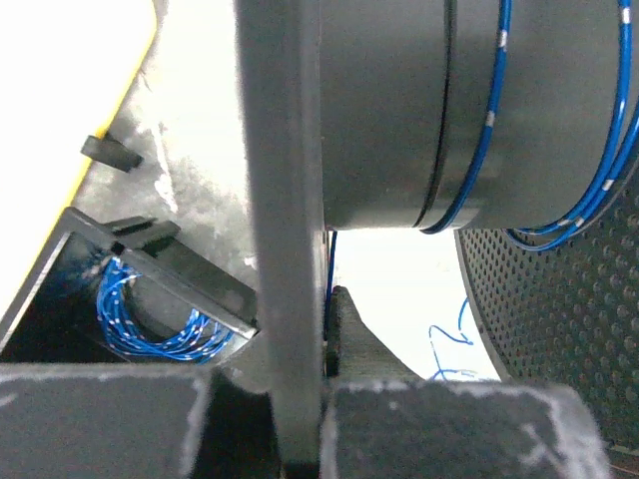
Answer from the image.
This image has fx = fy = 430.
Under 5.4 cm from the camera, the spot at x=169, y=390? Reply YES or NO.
YES.
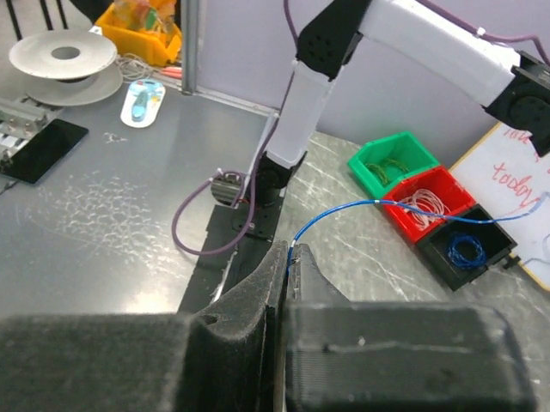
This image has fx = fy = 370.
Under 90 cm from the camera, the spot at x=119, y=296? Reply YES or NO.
YES.
